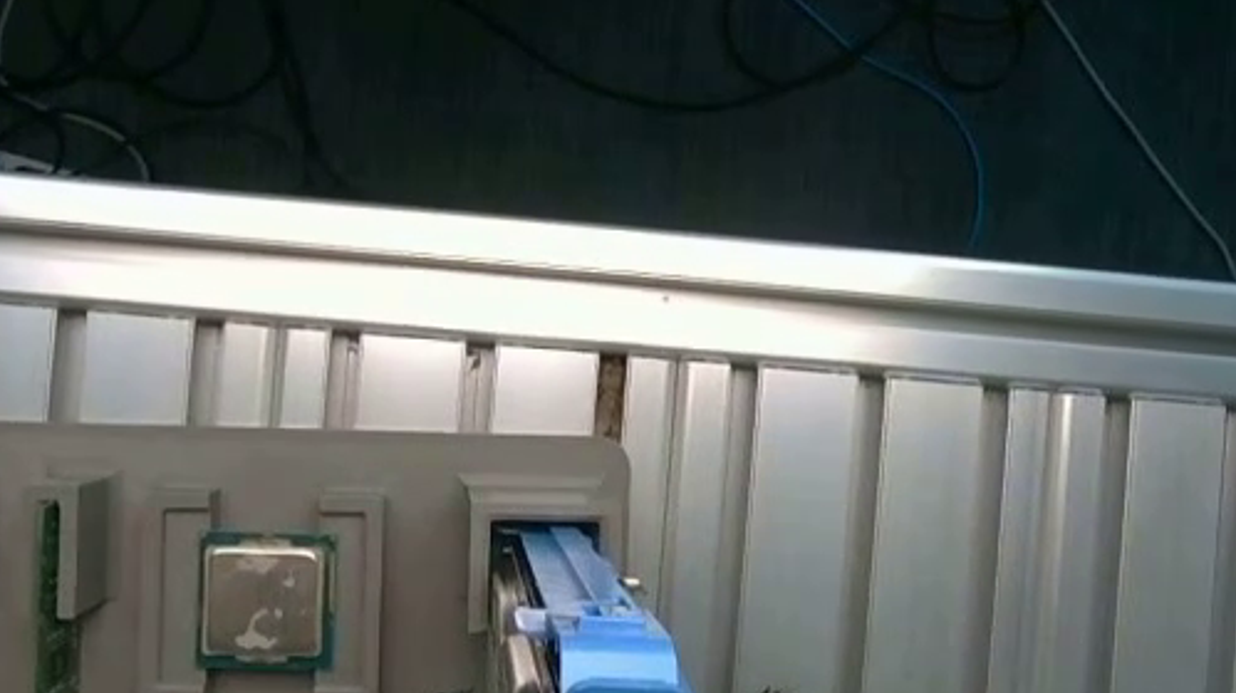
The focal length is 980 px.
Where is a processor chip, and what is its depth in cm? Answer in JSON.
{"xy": [266, 582], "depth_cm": 26.4}
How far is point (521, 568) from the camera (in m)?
0.222
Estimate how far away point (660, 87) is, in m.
1.095
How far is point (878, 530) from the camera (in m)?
0.295
